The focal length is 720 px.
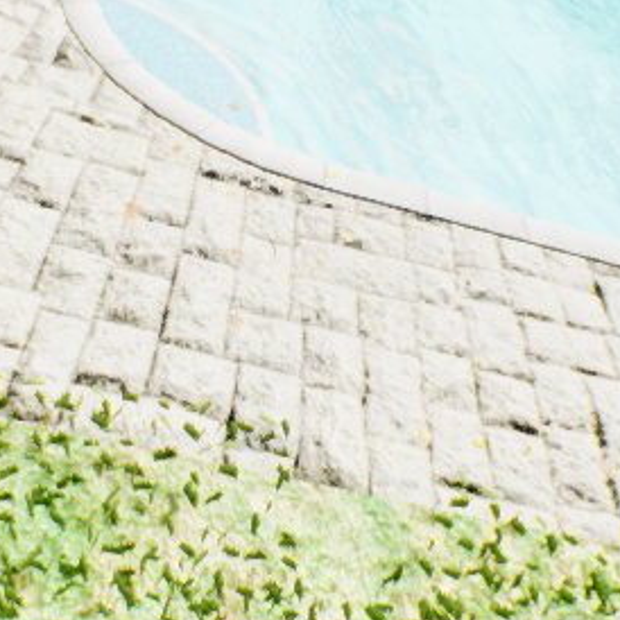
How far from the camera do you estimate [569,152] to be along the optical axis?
450 inches

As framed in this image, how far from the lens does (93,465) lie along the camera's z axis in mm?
3546

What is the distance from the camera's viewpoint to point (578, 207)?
10327mm

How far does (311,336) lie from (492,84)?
9.50 meters

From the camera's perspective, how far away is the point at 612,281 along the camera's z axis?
576cm

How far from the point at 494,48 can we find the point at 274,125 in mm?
8811

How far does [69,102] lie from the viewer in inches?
201

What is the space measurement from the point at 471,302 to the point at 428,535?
1.78 meters

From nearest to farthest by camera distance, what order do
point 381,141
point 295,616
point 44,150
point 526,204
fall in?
point 295,616 → point 44,150 → point 381,141 → point 526,204

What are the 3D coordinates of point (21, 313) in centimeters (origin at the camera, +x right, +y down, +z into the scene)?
(-157, 0, 391)

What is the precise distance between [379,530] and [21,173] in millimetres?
3047

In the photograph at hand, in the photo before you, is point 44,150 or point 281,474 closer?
point 281,474

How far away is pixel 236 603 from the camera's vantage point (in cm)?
338

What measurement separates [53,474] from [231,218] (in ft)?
6.90

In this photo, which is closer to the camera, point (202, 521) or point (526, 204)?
point (202, 521)

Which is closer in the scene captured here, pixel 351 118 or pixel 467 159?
pixel 351 118

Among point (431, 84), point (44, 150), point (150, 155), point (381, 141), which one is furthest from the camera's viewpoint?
point (431, 84)

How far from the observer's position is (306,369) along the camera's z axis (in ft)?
14.1

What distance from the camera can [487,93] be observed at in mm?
12067

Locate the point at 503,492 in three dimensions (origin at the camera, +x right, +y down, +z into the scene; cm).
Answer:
(105, 96, 420)

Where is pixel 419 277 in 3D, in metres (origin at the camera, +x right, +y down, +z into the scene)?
(0.76, -0.26, 5.10)

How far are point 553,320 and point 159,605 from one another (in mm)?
3307

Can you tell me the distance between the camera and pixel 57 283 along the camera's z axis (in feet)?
13.5
